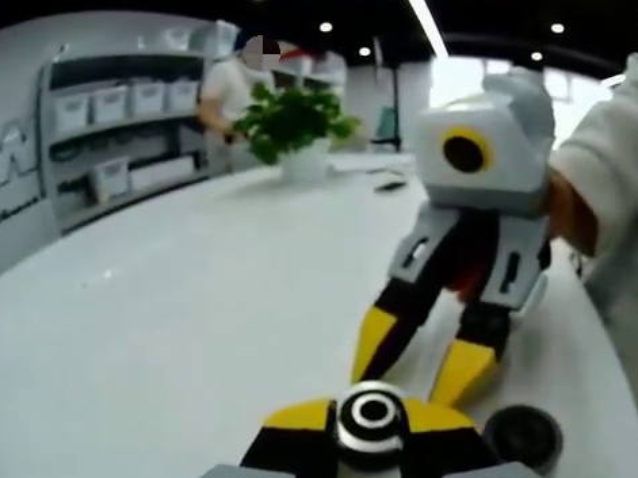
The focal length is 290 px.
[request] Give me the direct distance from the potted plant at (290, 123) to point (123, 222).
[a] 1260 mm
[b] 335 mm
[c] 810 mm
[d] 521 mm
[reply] [d]
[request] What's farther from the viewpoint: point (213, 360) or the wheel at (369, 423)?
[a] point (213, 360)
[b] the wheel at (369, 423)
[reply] [a]
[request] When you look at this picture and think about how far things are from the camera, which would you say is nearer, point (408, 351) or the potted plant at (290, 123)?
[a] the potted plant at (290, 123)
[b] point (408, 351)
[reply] [b]
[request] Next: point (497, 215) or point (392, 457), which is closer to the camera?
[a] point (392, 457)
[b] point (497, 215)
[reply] [a]
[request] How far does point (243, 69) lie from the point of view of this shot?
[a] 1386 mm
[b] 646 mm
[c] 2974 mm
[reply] [a]
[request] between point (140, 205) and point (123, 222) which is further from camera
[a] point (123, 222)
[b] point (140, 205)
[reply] [b]
